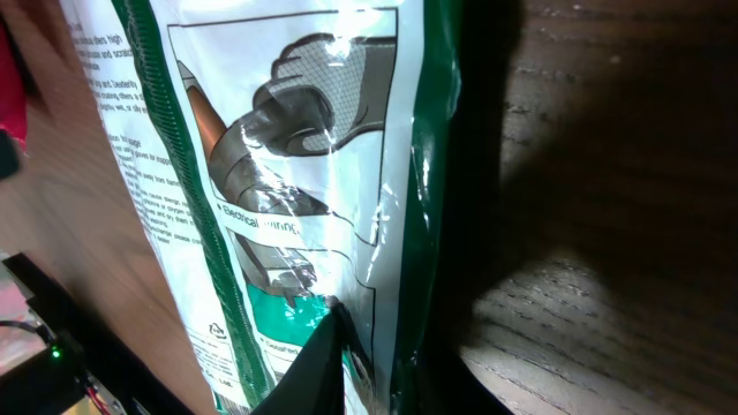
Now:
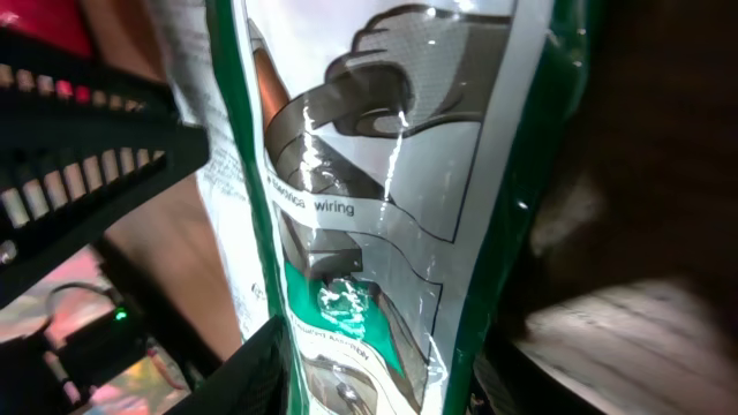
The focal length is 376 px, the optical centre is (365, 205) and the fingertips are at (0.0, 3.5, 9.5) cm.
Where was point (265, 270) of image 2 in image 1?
[225, 301]
